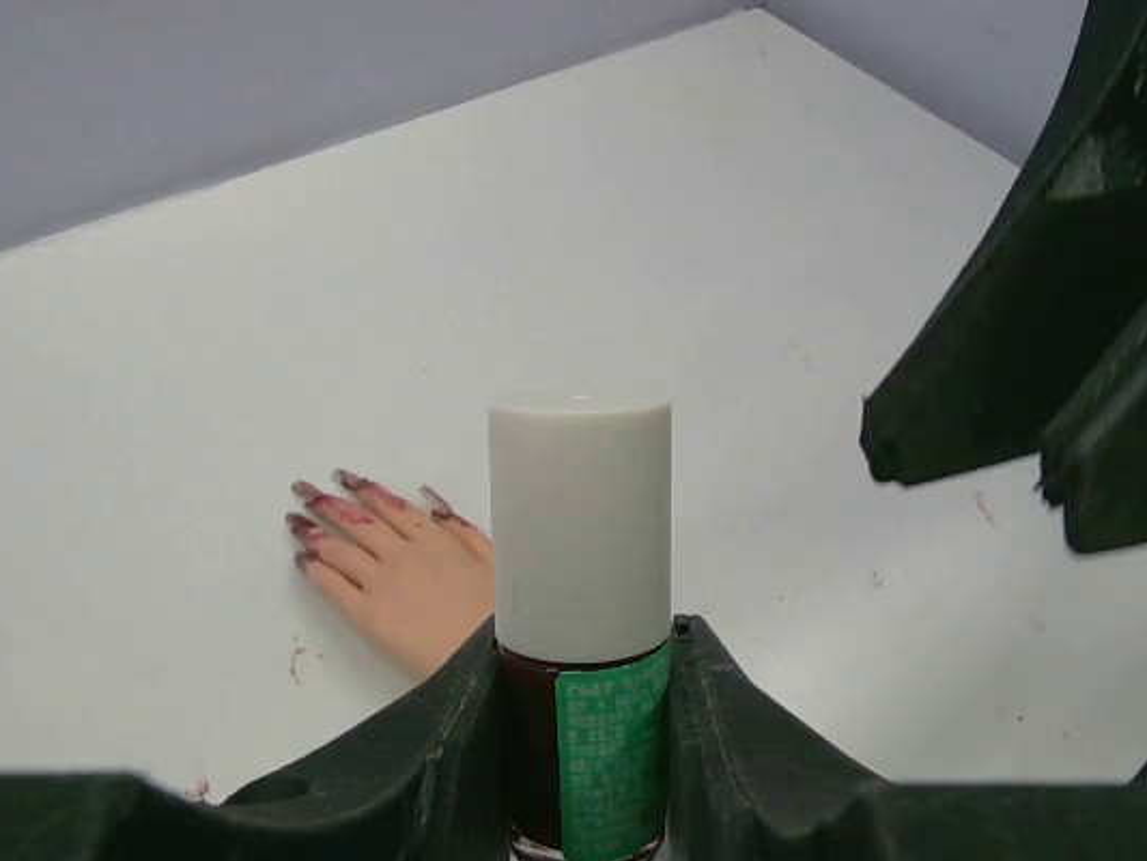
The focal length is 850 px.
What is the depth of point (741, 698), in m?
0.101
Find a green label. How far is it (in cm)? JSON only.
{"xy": [612, 711], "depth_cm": 10.6}
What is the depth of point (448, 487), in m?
0.494
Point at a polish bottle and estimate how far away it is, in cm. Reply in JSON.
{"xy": [577, 461], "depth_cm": 9.5}
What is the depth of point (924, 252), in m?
0.665
